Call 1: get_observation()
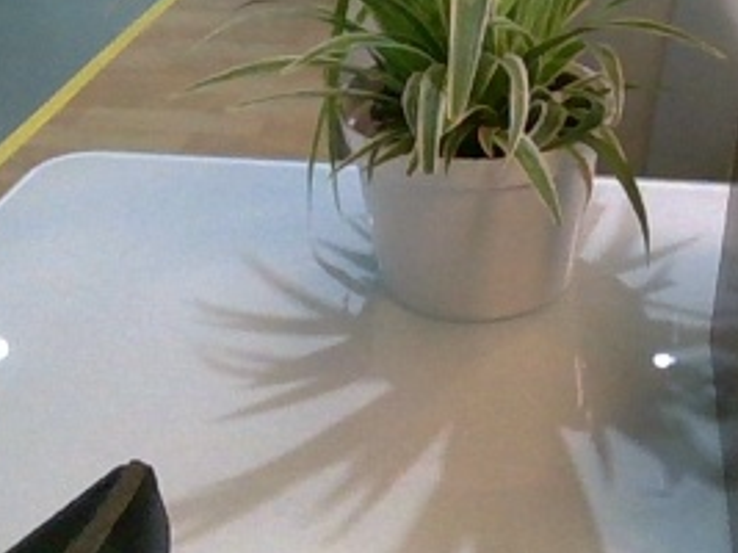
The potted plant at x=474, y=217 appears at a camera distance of 68.5 cm.
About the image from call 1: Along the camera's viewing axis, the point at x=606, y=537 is 57.0 cm out.
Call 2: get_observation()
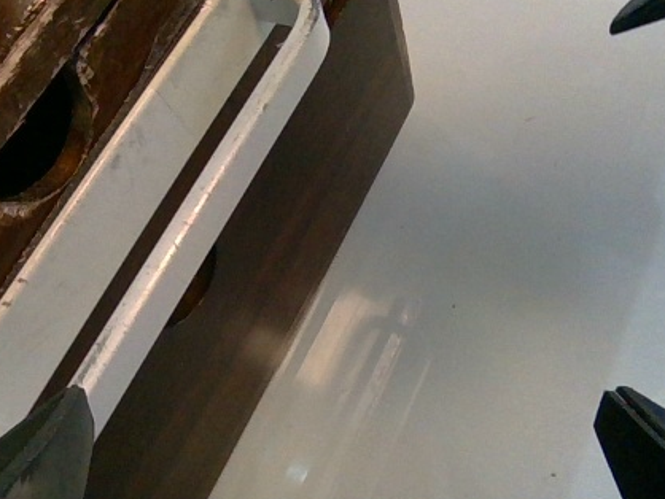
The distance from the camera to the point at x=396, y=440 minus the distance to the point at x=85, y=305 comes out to 12.7 cm.
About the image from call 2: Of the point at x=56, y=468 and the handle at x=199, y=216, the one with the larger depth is the handle at x=199, y=216.
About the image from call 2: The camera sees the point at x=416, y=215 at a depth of 35.4 cm.
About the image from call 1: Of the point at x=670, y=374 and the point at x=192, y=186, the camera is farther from the point at x=192, y=186.
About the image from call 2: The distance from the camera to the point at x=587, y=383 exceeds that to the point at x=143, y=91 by 11.3 cm.
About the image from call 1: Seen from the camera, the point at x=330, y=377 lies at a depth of 70.8 cm.
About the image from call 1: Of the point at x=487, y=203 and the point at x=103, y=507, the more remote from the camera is the point at x=487, y=203.
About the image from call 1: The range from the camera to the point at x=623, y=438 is 63.6 cm.
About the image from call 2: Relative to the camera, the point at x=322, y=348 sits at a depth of 32.9 cm.
